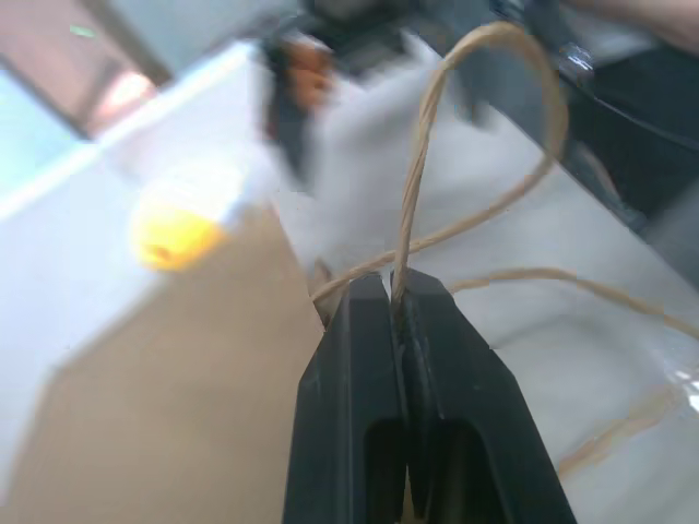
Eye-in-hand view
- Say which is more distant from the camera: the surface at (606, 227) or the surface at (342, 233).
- The surface at (342, 233).
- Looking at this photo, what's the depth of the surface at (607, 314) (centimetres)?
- 15.8 centimetres.
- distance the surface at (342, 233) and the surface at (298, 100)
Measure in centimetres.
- 7.1 centimetres.
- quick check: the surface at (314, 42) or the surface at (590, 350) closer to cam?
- The surface at (590, 350).
